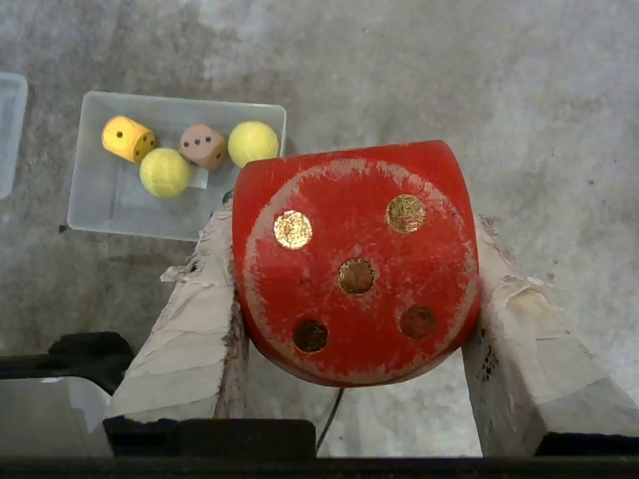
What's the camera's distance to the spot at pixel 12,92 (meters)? 0.632 meters from the camera.
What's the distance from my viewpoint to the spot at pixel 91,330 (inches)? Maybe 23.8 inches.
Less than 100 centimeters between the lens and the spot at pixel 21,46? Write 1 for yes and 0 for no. 1
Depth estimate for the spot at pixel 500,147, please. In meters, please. About 0.590 meters from the camera.
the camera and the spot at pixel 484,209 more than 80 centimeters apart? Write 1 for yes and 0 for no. 0
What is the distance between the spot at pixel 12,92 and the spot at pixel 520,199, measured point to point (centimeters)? That's roughly 75.5 centimeters.
